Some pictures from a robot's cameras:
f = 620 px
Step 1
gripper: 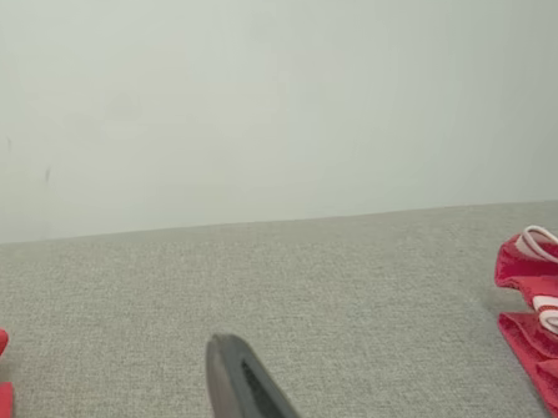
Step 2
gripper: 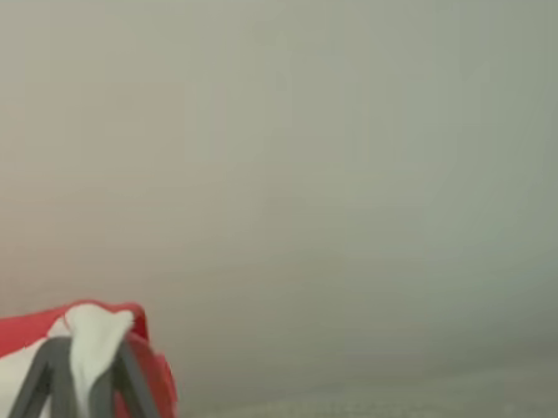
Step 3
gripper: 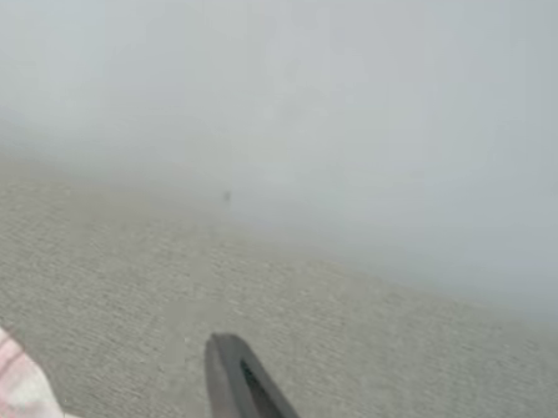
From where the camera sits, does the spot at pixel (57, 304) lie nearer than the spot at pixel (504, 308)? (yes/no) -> yes
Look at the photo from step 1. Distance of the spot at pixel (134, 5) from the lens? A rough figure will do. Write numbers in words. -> fifty-nine centimetres
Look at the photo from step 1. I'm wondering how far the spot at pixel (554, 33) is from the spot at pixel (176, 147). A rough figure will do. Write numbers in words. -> thirty-five centimetres
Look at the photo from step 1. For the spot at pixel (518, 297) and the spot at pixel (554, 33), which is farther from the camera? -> the spot at pixel (554, 33)
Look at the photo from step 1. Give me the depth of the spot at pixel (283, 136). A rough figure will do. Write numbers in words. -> sixty-six centimetres
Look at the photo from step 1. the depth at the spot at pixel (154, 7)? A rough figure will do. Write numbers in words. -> sixty centimetres
